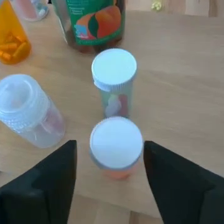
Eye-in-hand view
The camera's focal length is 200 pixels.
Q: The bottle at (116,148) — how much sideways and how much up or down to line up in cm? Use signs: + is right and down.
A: [0.1, -0.8]
